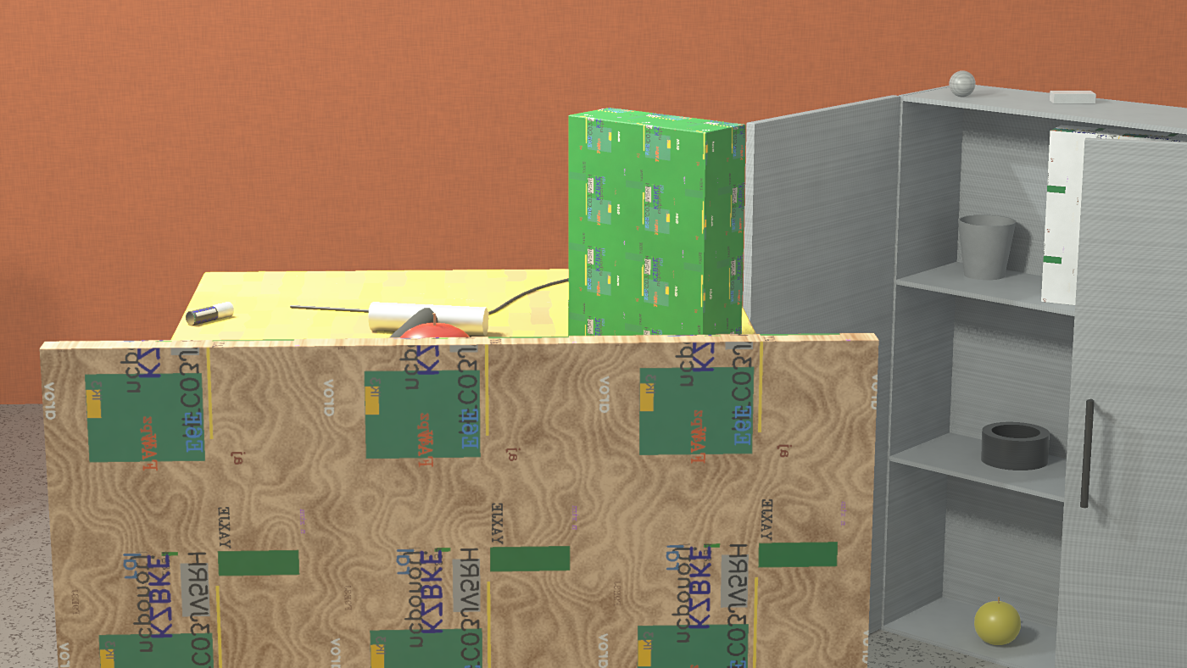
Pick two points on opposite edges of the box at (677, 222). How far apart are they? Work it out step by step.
Real size ≈ 16.7 cm
Edges: (568, 222), (743, 222)
Size in pixels = 743 - 568 = 175 px
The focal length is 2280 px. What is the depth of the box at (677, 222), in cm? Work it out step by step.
Distance = focal length × real size / size in pixels = 2280 × 16.7 / 175 = 217.6 cm
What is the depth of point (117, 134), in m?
4.837
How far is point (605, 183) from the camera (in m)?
2.066
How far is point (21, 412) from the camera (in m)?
4.904
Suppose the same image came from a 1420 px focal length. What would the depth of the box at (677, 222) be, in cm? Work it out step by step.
Distance = focal length × real size / size in pixels = 1420 × 16.7 / 175 = 135.5 cm
